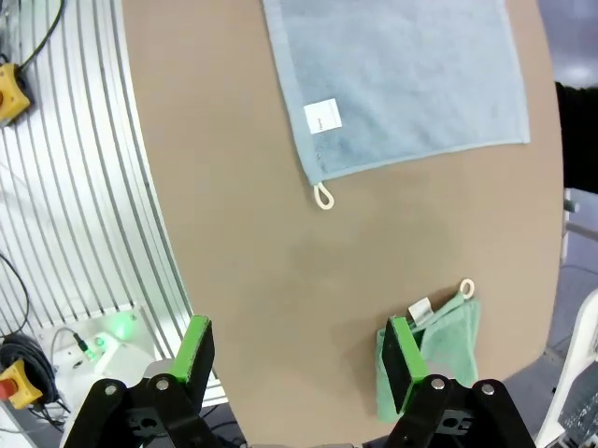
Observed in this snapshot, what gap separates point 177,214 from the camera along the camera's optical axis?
0.343 metres

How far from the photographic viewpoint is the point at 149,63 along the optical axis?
298mm

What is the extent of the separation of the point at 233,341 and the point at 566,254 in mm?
2103

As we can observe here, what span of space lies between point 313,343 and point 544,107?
490 millimetres

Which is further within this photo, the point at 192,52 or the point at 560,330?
the point at 560,330

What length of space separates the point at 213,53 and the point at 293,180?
0.162 meters

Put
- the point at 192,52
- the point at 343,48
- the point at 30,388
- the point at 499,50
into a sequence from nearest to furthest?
1. the point at 192,52
2. the point at 343,48
3. the point at 499,50
4. the point at 30,388

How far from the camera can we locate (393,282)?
1.362ft

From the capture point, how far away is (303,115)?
1.124 feet

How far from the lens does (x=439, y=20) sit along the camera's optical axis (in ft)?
1.114

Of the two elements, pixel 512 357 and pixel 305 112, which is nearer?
pixel 305 112

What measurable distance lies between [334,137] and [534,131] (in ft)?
1.057

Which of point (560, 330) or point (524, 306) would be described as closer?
point (524, 306)

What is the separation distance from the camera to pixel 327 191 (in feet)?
1.210

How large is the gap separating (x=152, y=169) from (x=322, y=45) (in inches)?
8.81

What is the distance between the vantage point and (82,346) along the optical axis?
1.436 ft

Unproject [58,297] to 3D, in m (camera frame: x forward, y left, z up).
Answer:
(0.469, 0.417, -0.114)

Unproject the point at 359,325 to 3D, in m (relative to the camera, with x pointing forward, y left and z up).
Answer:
(0.422, -0.075, -0.122)

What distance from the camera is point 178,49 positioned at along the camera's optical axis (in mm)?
301

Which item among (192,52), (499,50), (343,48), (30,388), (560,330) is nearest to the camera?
(192,52)

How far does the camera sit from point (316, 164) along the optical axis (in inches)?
14.12

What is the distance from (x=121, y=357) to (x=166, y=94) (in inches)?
15.77

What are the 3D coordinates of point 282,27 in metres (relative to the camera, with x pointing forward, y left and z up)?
(0.315, 0.019, 0.216)
